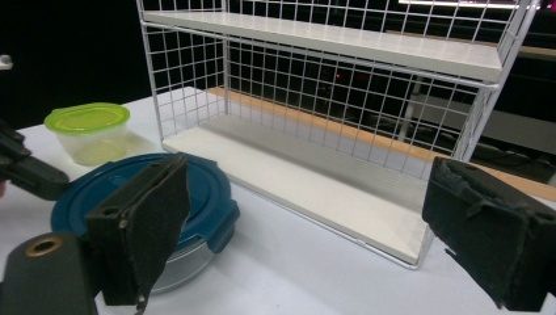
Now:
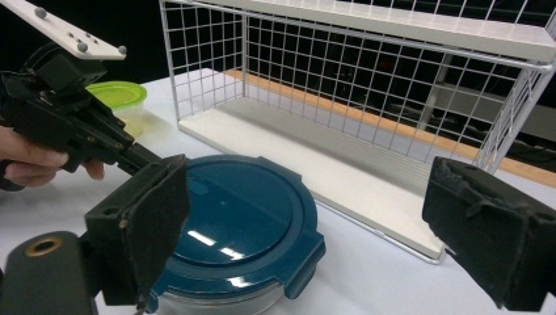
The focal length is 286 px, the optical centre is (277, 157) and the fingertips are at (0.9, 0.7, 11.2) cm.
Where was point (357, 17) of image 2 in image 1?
[330, 42]
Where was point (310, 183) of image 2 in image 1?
[291, 196]
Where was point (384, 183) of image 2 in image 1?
[364, 193]
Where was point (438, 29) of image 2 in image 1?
[402, 53]
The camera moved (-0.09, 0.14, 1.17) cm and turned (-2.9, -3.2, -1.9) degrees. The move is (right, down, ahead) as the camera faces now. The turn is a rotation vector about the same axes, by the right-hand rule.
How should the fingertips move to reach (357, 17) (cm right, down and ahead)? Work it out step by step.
Same point in image 1: (330, 42)
Lens distortion: small
Without the rotation = (330, 42) rotated by (2.9, 3.2, 1.9) degrees = (352, 25)
Parallax in y = 25 − 17 = 8 px, too small to triangulate
Depth ≈ 22.5 cm
Right of the camera = (x − centre x) × depth / focal length = (357 − 277) × 22.5 / 286 = 6.3 cm
Down from the camera = (y − centre y) × depth / focal length = (17 − 157) × 22.5 / 286 = -11.0 cm
From the fingertips = (right, down, depth) − fingertips = (6.3, -11.0, 22.5) − (0.9, 0.7, 11.2) = (5.4, -11.7, 11.3) cm
If I closed now, would that point be between the fingertips? no
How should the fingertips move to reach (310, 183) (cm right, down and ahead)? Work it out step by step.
Same point in image 1: (291, 196)
Lens distortion: small
Without the rotation = (291, 196) rotated by (2.9, 3.2, 1.9) degrees = (306, 182)
Parallax in x = 306 − 310 = -4 px, too small to triangulate
Depth ≈ 34.2 cm
Right of the camera = (x − centre x) × depth / focal length = (310 − 277) × 34.2 / 286 = 3.9 cm
Down from the camera = (y − centre y) × depth / focal length = (183 − 157) × 34.2 / 286 = 3.1 cm
From the fingertips = (right, down, depth) − fingertips = (3.9, 3.1, 34.2) − (0.9, 0.7, 11.2) = (3.0, 2.4, 23.0) cm
If I closed now, would that point be between the fingertips? no
